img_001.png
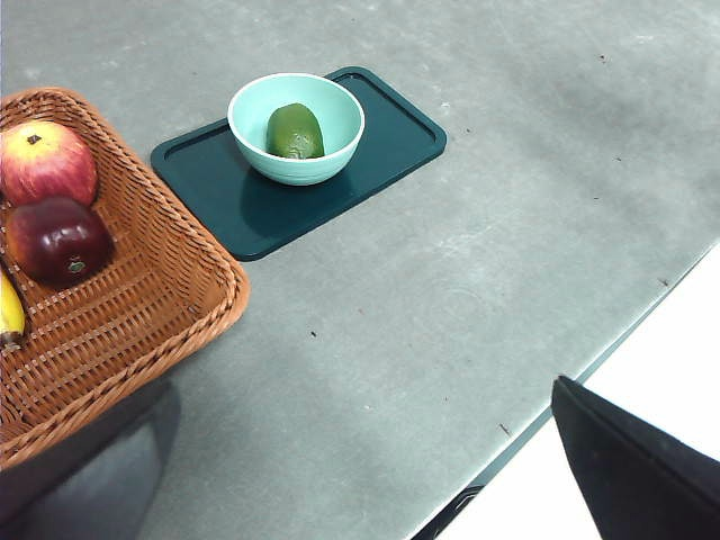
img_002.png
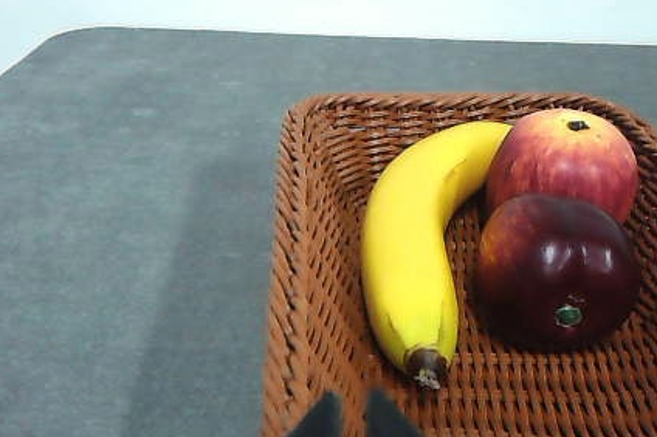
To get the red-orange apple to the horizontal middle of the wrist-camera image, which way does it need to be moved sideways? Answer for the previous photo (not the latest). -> right
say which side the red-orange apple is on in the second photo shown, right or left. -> right
